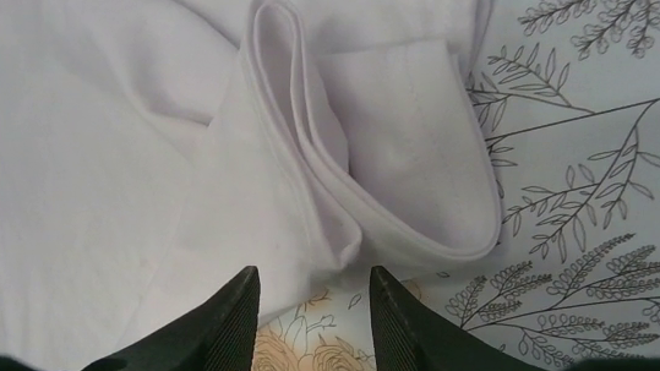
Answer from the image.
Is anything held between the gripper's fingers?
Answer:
No, nothing appears to be held.
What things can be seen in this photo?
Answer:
A folded white cloth or garment, a pale surface printed with leafy plant drawings, and two black gripper fingers.
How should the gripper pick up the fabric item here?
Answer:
Pinch a raised fold or edge gently and lift slowly so that the layers don't slip apart.
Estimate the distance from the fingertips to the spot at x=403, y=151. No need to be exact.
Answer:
~5 cm.
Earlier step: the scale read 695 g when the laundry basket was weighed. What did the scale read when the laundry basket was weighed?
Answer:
695 g
